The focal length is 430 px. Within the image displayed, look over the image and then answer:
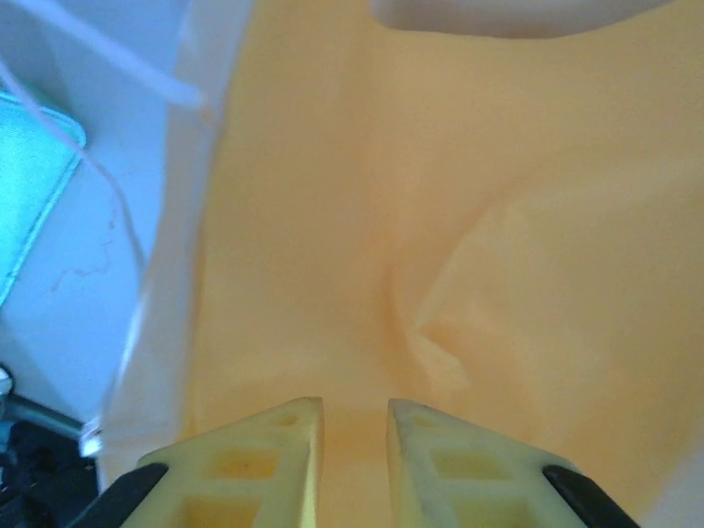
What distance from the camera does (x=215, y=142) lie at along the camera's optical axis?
34.8 cm

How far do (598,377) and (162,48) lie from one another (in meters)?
0.424

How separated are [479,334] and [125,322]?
1.016 feet

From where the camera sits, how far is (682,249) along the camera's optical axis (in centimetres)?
26.3

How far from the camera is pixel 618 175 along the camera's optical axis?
0.266 meters

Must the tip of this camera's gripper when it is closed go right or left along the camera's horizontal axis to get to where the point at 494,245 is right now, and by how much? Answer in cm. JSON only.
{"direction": "right", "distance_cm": 9.3}

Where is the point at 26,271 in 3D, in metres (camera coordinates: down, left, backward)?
(0.007, 0.312, -0.414)

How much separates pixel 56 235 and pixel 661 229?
490 mm

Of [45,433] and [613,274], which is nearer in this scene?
[613,274]

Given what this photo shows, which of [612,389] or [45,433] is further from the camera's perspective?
[45,433]

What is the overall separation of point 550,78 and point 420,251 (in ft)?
0.464

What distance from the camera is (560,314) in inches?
11.12

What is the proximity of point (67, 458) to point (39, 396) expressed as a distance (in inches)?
2.70

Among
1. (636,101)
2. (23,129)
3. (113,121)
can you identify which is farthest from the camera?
(113,121)

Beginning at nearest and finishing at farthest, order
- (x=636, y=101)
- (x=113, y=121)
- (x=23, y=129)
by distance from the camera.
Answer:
(x=636, y=101) → (x=23, y=129) → (x=113, y=121)

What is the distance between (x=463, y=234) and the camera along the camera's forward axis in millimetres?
289

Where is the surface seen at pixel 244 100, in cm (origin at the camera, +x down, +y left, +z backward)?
(-12.9, 8.3, -34.0)

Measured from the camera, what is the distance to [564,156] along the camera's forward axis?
10.83 inches

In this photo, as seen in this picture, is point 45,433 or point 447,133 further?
point 45,433

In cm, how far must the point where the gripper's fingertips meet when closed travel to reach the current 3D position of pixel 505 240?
21.6

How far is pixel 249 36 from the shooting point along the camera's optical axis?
0.333m

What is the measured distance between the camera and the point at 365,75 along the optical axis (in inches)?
12.24

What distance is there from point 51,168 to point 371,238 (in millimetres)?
280

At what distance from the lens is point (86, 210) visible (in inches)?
15.55

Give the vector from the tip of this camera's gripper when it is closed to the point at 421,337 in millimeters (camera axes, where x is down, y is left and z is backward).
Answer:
(18, -49, -210)

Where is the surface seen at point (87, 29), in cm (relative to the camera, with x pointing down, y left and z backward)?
(-21.0, 23.4, -38.2)

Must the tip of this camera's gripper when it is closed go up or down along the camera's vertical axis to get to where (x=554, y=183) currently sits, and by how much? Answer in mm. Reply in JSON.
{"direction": "up", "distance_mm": 85}
